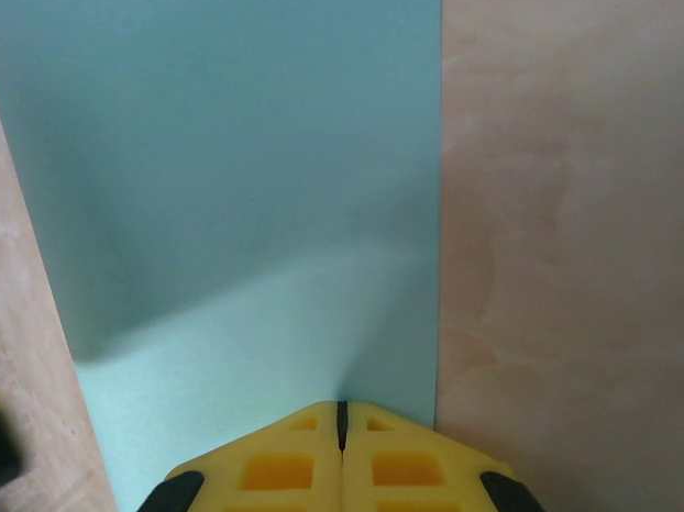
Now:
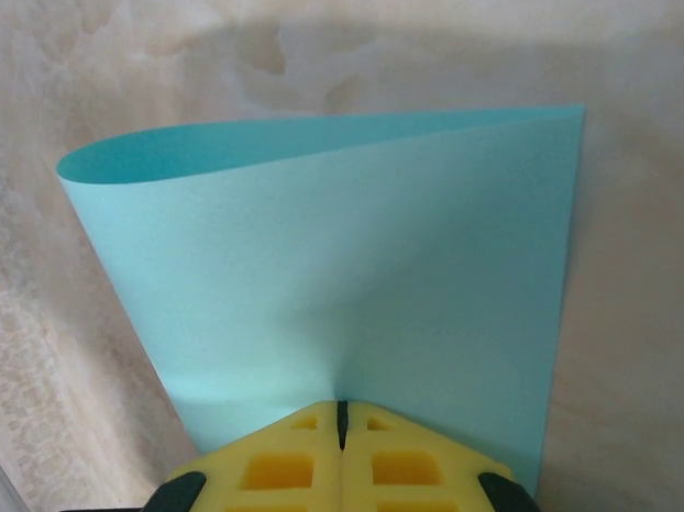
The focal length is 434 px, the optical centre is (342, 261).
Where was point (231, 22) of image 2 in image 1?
out of view
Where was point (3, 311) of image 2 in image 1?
out of view
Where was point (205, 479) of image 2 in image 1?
on the gripper
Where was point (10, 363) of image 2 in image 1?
out of view
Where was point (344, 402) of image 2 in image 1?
on the gripper
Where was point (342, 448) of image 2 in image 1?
on the gripper
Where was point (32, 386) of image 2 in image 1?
out of view
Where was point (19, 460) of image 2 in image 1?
out of view
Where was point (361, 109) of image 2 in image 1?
out of view
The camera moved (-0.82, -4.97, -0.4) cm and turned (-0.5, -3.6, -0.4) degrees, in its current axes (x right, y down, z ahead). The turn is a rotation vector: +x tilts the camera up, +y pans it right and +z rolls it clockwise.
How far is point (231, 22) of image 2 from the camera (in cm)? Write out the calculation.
Same point in image 1: out of view, so can't triangulate
Depth by eye ≈ 8.9 cm
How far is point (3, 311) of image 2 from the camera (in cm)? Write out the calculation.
Same point in image 1: out of view, so can't triangulate
Depth by eye ≈ 29.5 cm
